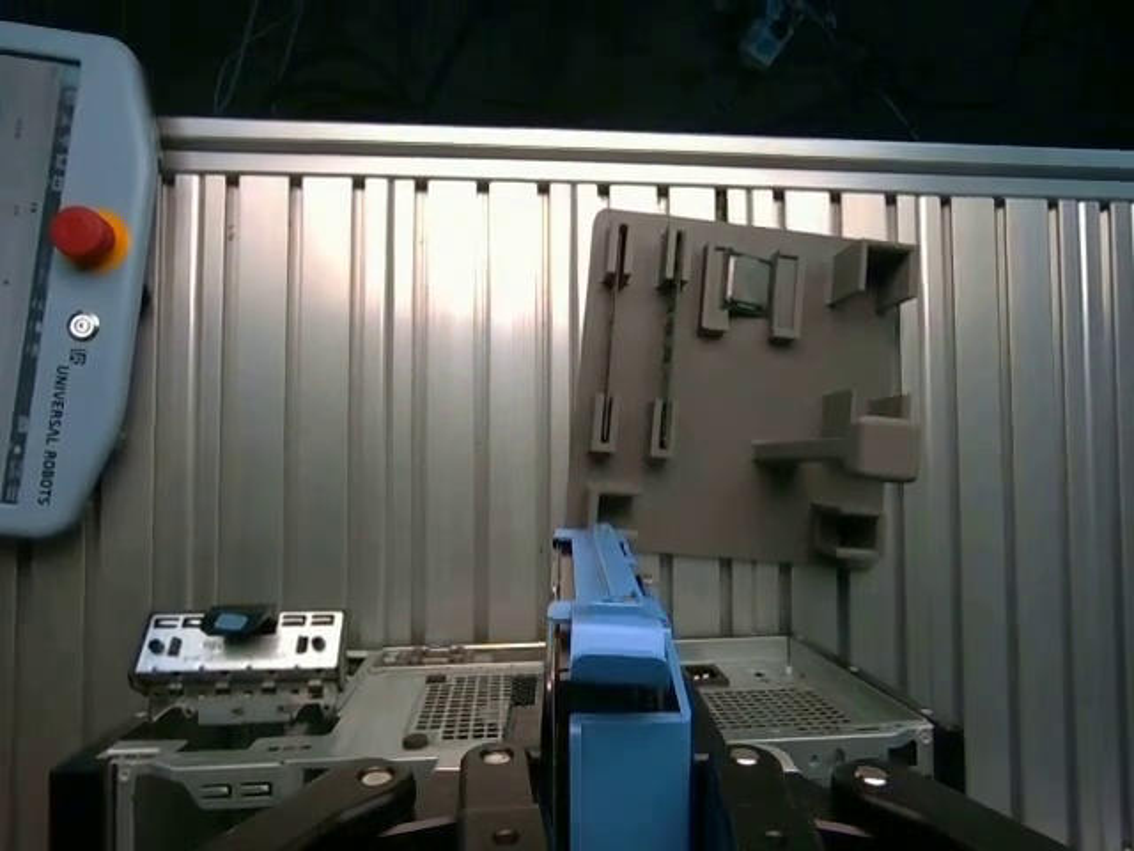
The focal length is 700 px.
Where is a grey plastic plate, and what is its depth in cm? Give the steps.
Pixel: (745, 406)
Endpoints: (577, 376), (913, 415)
Apparent span = √((913 − 577)² + (415 − 376)²) = 338 px
Physical span ≈ 20.8 cm
Depth = focal length × physical span / apparent span = 700 × 20.8 / 338 = 43.1 cm
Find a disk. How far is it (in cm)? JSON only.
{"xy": [612, 648], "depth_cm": 12.3}
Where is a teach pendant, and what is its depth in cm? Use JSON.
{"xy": [55, 286], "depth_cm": 40.0}
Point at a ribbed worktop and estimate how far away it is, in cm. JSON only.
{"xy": [406, 353], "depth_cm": 45.0}
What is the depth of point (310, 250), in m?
0.449
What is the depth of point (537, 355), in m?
0.457
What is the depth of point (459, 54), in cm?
132.3
